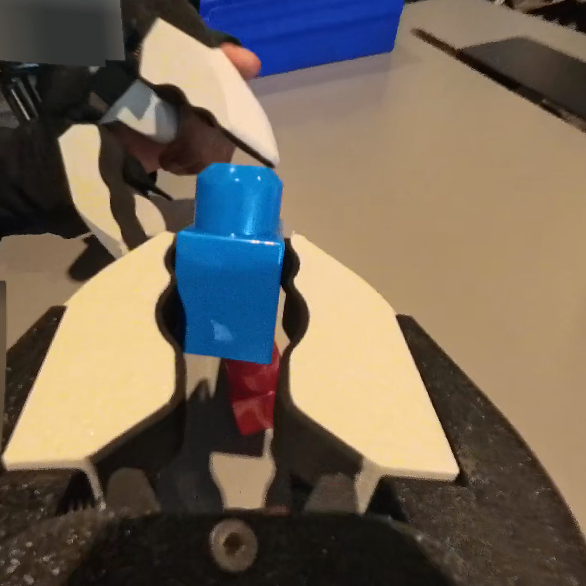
Input: closer one? the grey table near (451,226) / the black mat near (565,82)
Output: the grey table
Input: What depth does the camera see the blue two-stud mega block near (228,291) at? Roughly is fine. Say it as you would aloud.
Output: twelve centimetres
Input: Need to know the nearer one: point (91,575) or the red block near (253,396).
Output: point (91,575)
Input: Please compare point (13,205) and point (505,115) and say which is nearer to the camera.
Output: point (13,205)
Input: Estimate, in the real 3D scene, the distance from the black mat near (565,82) to the blue two-stud mega block near (228,291). Roughly is fine. Say it as you would aloud.
Output: fifty-seven centimetres
Input: How far into the scene is point (286,476), counting from the camera? Roughly is fine. Say it as you would aloud.
Output: twenty-two centimetres
Input: Which is the more distant of point (209,362) and point (399,384)?
Output: point (209,362)
Input: Camera distance of point (406,354)? Roughly is fine. Say it as you would aloud.
Output: nine centimetres
